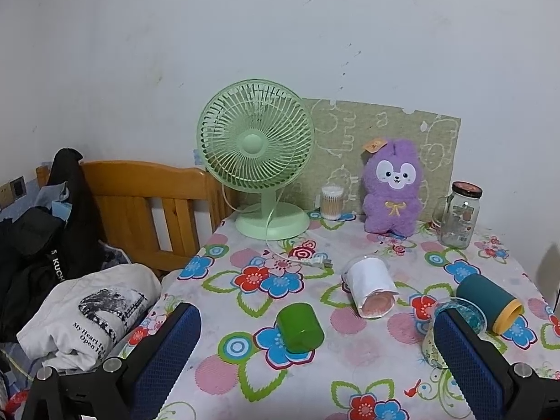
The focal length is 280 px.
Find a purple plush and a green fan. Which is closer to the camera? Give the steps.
Purple plush: pixel (392, 173), depth ≈ 60.1 cm
Green fan: pixel (255, 130), depth ≈ 45.3 cm
Comparison: 45.3 < 60.1
Closer: green fan
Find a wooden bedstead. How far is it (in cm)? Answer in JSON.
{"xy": [123, 188], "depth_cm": 72.3}
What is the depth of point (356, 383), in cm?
29.6
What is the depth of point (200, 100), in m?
0.633
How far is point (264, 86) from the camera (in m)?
0.436
